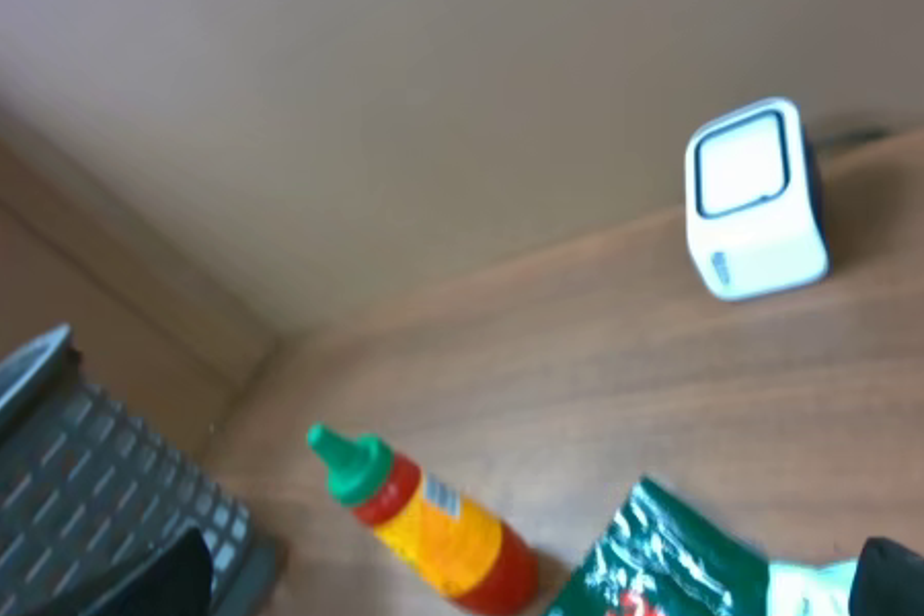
(1) Give the pixel coordinates of the white scanner.
Solution: (762, 202)
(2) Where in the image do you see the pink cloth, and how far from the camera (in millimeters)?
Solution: Not in frame.
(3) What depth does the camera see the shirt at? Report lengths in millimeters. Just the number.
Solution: No shirt in this image.
(4) At which pixel can you see a red-and-yellow sauce bottle, and how far away, in millimeters?
Solution: (426, 526), 385 mm
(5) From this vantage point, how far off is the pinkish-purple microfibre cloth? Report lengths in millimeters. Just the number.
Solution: Not in frame.
